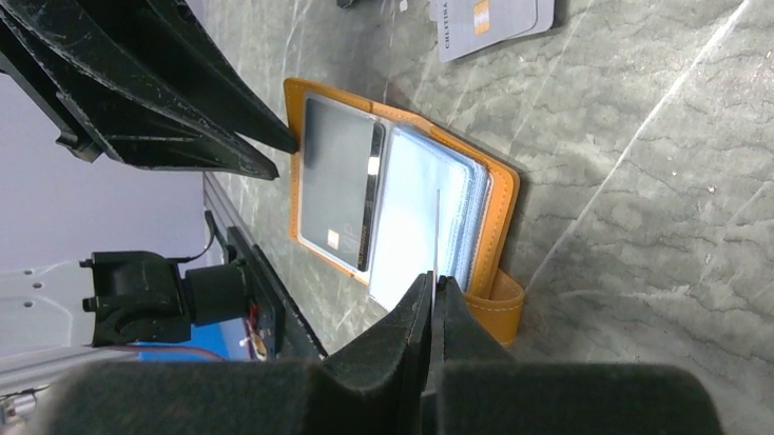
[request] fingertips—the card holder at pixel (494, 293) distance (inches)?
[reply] 1.6 in.
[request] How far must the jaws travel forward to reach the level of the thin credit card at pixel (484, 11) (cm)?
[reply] 8.6 cm.
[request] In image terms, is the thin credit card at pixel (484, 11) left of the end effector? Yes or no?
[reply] No.
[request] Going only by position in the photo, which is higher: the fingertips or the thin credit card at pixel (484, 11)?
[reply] The thin credit card at pixel (484, 11).
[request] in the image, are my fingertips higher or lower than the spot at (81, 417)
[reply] Higher.
